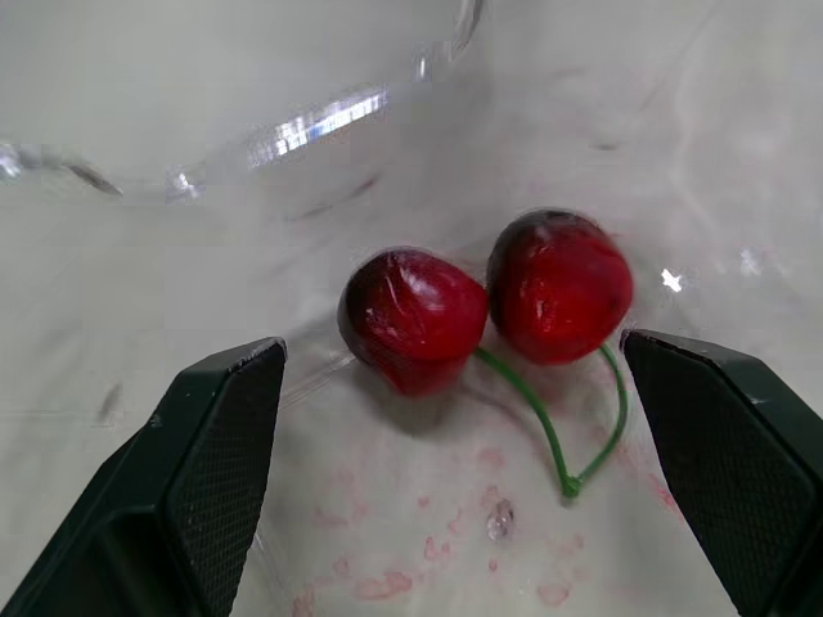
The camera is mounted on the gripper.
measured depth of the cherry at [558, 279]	10.1 centimeters
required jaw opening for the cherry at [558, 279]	3.1 centimeters
